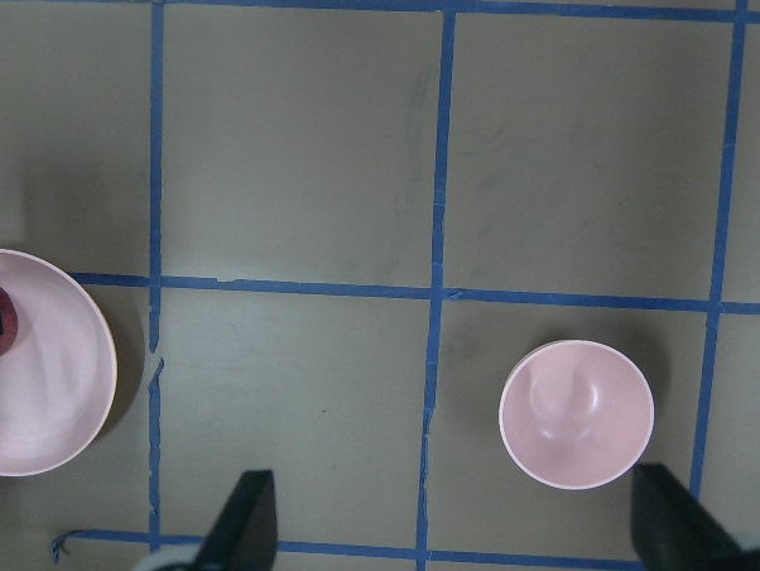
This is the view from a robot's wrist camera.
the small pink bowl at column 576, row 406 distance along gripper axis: 34 centimeters
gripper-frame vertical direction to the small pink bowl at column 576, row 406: down
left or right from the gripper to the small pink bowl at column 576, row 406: right
